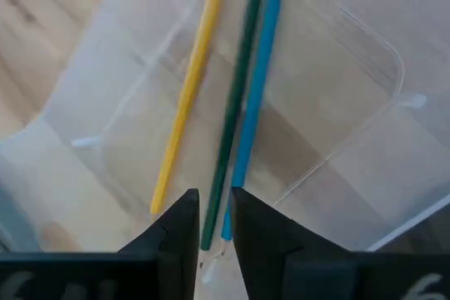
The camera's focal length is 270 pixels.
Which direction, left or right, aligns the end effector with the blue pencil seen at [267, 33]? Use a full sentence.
To bring the tool in line with the blue pencil seen at [267, 33], nudge it right.
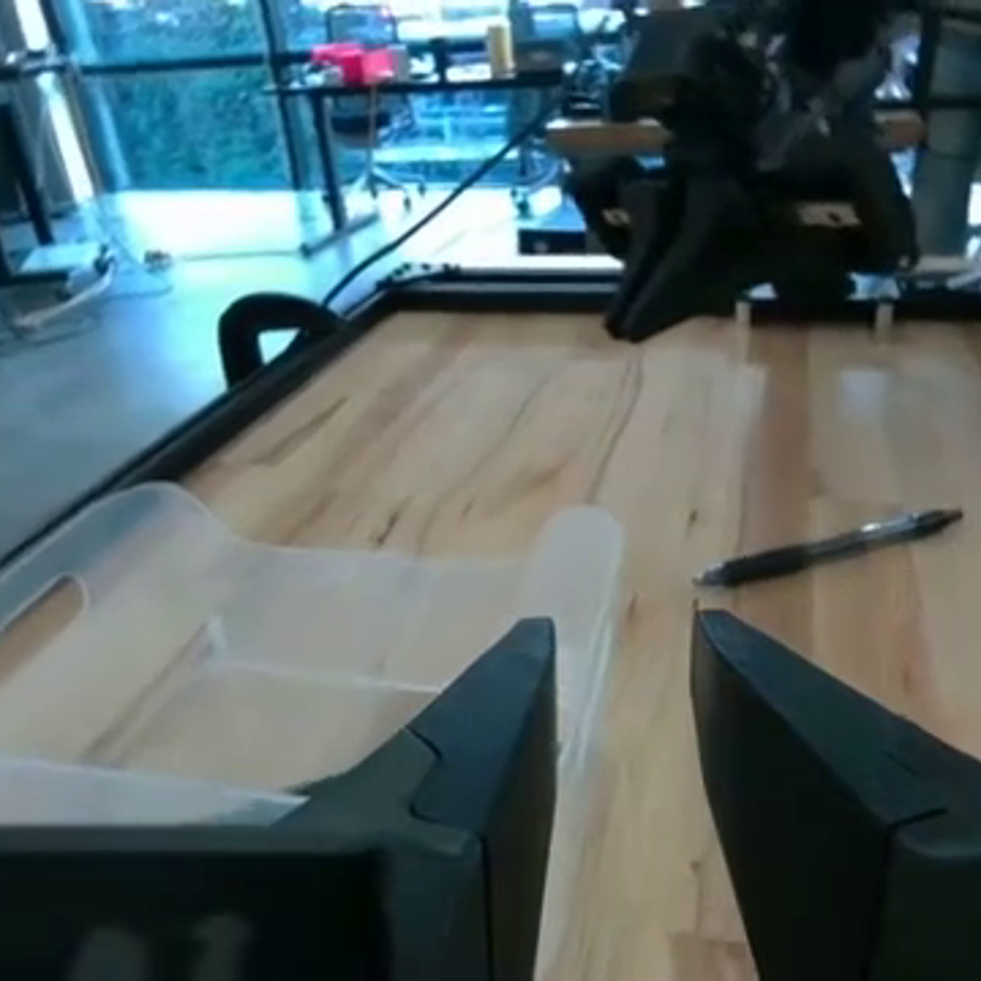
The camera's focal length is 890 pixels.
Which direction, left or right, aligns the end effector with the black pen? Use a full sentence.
To bring the tool in line with the black pen, nudge it right.
